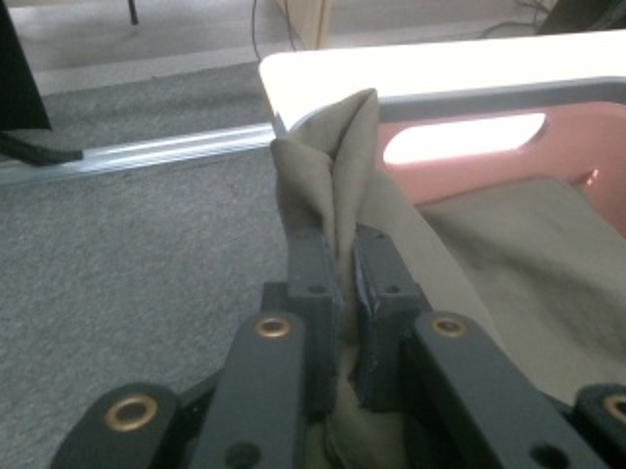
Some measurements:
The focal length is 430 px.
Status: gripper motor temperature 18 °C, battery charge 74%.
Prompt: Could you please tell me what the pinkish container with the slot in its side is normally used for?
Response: It is normally used for holding and carrying things.

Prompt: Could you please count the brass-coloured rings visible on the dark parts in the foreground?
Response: There are four brass-coloured rings visible.

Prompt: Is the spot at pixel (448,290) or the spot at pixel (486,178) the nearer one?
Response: the spot at pixel (448,290)

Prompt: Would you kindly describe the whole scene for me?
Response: A dark gripper is pinching a fold of olive-grey fabric, with more of the fabric lying in a pinkish container on the right. Grey carpet covers the floor to the left, crossed by a silvery metal strip. A bright white surface and some cables can be seen towards the back.

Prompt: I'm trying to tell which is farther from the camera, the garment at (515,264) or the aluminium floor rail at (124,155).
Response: the aluminium floor rail

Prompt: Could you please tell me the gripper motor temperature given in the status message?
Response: The gripper motor temperature is 18 °C.

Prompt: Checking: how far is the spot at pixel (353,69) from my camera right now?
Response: 36.9 centimeters

